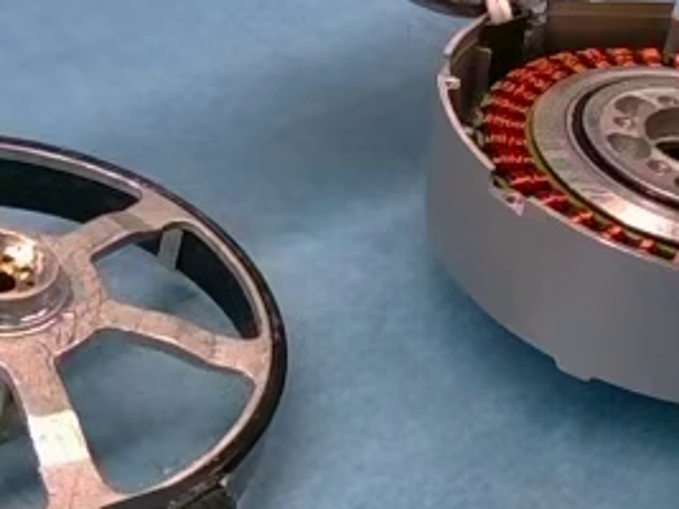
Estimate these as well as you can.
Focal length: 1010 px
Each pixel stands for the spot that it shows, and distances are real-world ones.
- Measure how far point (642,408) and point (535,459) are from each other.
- 22 mm
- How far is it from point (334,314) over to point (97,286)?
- 43 mm
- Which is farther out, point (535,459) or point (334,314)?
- Point (334,314)
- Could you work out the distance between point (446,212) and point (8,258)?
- 67 mm
